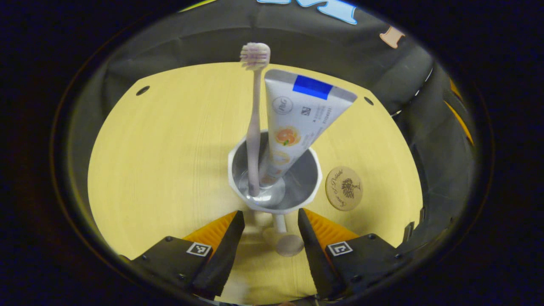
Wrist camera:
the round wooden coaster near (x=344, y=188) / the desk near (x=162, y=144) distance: 378 millimetres
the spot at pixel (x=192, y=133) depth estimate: 231 millimetres
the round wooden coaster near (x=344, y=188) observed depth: 236 millimetres
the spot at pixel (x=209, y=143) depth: 228 millimetres
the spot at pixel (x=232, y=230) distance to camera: 103 millimetres
